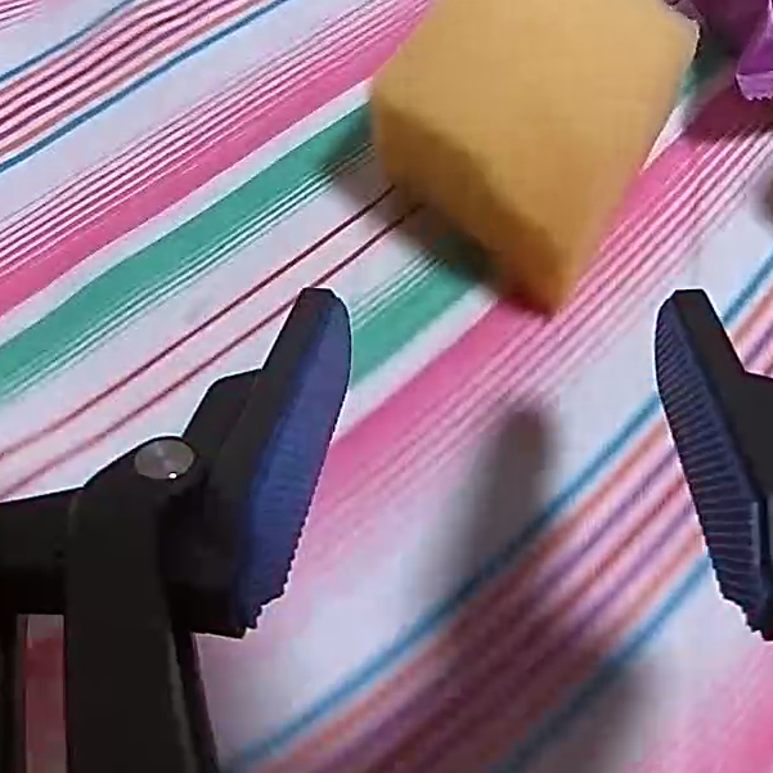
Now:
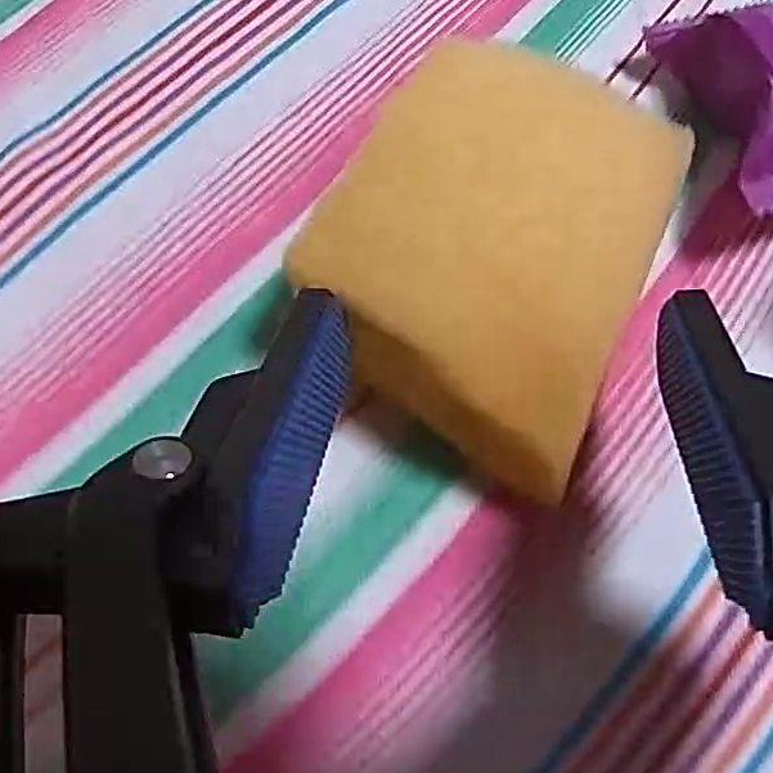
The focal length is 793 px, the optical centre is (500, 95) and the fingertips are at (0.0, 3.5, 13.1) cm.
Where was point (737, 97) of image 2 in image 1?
[742, 19]
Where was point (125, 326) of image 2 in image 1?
[221, 138]
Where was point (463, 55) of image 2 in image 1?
out of view
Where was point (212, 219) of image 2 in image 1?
[307, 64]
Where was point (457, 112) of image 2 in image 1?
out of view
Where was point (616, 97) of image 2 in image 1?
out of view
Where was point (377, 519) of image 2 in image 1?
[405, 311]
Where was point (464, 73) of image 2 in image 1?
out of view
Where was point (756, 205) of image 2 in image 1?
[748, 93]
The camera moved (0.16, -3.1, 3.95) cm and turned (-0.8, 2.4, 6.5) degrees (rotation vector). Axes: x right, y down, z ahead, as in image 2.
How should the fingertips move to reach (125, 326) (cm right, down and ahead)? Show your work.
Match in image 1: (221, 138)
Lens distortion: too large to triangulate
Estimated depth ≈ 14.4 cm
Right of the camera ≈ -7.7 cm
Down from the camera ≈ 4.7 cm
From the fingertips = (right, down, depth) - fingertips = (-7.7, 4.7, 14.4) - (0.0, 3.5, 13.1) = (-7.7, 1.2, 1.3) cm
Between the fingers? no
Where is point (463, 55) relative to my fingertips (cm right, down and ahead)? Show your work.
Match in image 1: out of view, so can't triangulate
Estimated depth ≈ 14.9 cm
Right of the camera = (x - centre x) × depth / focal length = (463 - 500) × 14.9 / 793 = -0.7 cm
Down from the camera = (y - centre y) × depth / focal length = (55 - 95) × 14.9 / 793 = -0.8 cm
From the fingertips = (right, down, depth) - fingertips = (-0.7, -0.8, 14.9) - (0.0, 3.5, 13.1) = (-0.7, -4.3, 1.8) cm
Between the fingers? no
